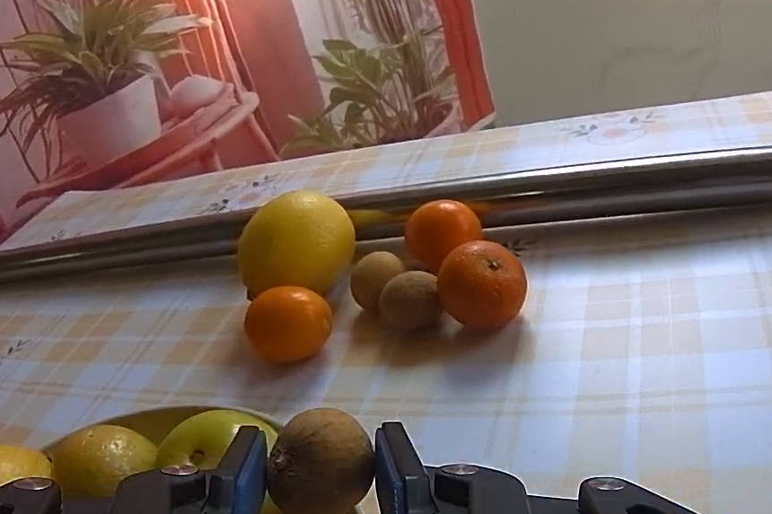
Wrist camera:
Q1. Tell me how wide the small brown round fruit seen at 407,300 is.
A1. Around 2.7 cm

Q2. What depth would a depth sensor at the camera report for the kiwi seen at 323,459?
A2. Around 12.7 cm

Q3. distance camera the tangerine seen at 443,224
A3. Around 31.1 cm

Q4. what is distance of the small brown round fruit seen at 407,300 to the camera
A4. Around 28.7 cm

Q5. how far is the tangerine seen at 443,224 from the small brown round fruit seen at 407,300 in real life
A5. Around 4.7 cm

